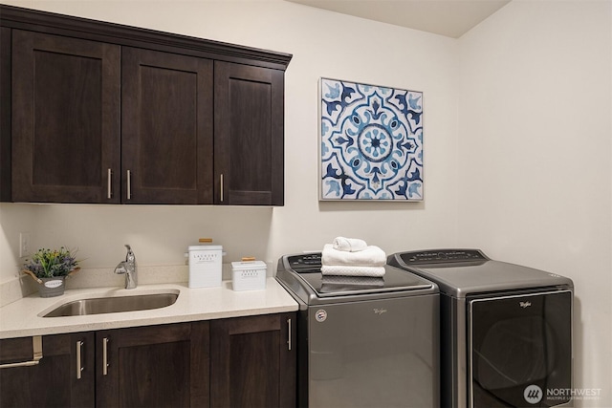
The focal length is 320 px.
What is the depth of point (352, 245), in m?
1.781
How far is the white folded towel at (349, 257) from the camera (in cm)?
172.9
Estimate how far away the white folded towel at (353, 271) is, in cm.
173.1
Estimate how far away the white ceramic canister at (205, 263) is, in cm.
177.2
